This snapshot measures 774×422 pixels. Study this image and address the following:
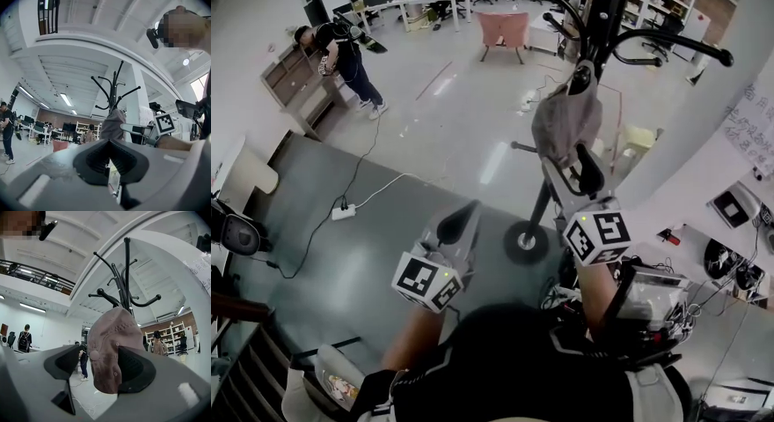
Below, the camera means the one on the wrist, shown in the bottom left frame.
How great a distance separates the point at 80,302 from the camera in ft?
5.663

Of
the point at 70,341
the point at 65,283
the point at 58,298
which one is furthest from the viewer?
the point at 70,341

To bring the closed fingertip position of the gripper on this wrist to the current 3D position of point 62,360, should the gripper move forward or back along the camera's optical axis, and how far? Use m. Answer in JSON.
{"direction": "back", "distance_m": 0.062}

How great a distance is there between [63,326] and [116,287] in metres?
2.763

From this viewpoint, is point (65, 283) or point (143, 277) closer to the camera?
point (143, 277)

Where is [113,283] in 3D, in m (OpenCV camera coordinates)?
(0.204, -0.819, 1.464)

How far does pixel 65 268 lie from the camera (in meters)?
2.996

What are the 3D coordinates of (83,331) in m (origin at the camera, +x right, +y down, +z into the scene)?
(-1.343, 0.910, 3.620)

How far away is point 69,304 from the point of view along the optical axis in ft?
6.245

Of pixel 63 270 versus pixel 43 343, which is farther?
pixel 63 270

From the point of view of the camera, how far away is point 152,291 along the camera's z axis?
1.647 m

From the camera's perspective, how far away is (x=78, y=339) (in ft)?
9.472

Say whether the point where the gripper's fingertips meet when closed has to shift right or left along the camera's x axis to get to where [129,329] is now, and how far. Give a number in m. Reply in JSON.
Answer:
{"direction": "right", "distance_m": 0.067}

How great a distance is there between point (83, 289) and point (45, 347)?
9.415ft

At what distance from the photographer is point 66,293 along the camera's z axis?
6.747 ft

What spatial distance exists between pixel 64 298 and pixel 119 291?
2.192 meters

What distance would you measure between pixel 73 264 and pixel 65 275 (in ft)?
3.019

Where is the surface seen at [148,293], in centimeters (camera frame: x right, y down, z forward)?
(138.5, -70.2, 175.6)

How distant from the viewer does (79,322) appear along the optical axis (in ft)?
10.325

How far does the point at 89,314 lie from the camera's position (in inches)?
116.19

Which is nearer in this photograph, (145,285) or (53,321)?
(145,285)

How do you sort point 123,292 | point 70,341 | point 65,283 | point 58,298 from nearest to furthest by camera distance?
point 123,292 < point 58,298 < point 65,283 < point 70,341

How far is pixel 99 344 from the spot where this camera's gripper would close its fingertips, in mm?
10

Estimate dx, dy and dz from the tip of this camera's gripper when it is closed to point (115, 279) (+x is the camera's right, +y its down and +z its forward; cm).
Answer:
(7.8, -24.1, 19.0)

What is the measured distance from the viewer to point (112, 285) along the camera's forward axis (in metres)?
1.500

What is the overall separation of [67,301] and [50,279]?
144.4cm

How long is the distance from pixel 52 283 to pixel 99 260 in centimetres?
225.9
